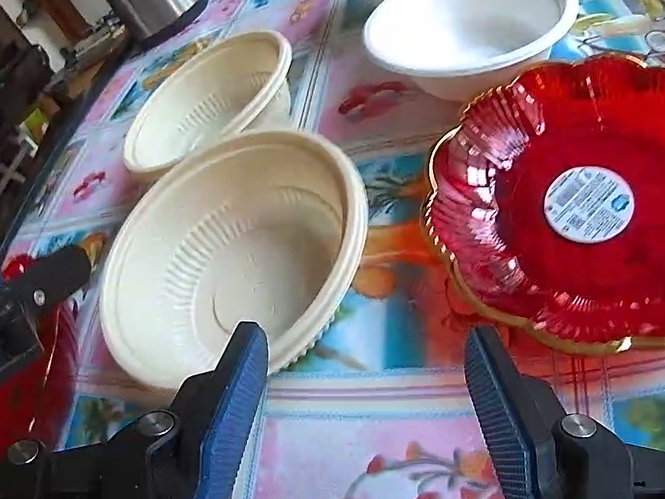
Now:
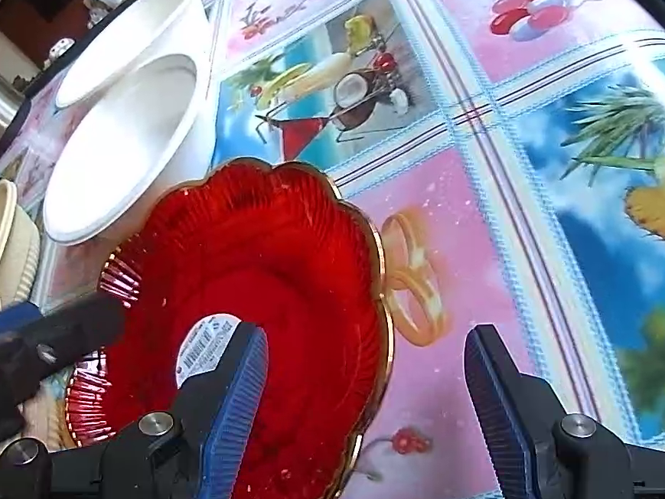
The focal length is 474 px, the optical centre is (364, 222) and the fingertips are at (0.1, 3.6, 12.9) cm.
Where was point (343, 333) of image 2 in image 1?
out of view
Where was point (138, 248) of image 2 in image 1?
[525, 96]
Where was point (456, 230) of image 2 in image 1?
out of view
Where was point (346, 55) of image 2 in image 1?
[646, 17]
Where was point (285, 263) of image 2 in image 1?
[649, 139]
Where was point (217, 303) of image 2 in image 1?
[585, 159]
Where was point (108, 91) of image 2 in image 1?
out of view
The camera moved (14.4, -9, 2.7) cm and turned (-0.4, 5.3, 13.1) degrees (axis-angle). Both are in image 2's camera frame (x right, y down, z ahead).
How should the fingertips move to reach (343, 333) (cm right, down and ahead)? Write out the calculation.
In image 1: out of view, so can't triangulate
Estimated depth ≈ 15.8 cm
Right of the camera = (x − centre x) × depth / focal length = (343 − 364) × 15.8 / 474 = -0.7 cm
Down from the camera = (y − centre y) × depth / focal length = (333 − 222) × 15.8 / 474 = 3.7 cm
Offset = (right, down, depth) − fingertips = (-0.7, 3.7, 15.8) − (0.1, 3.6, 12.9) = (-0.8, 0.1, 2.9) cm
Between the fingers? no
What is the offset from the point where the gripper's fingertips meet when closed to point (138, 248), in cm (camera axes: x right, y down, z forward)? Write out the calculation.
In image 1: (525, 96)
Lens distortion: too large to triangulate
Estimated depth ≈ 20.5 cm
Right of the camera ≈ -10.6 cm
Down from the camera ≈ 1.2 cm
Offset = (right, down, depth) − fingertips = (-10.6, 1.2, 20.5) − (0.1, 3.6, 12.9) = (-10.7, -2.4, 7.6) cm
Between the fingers? no
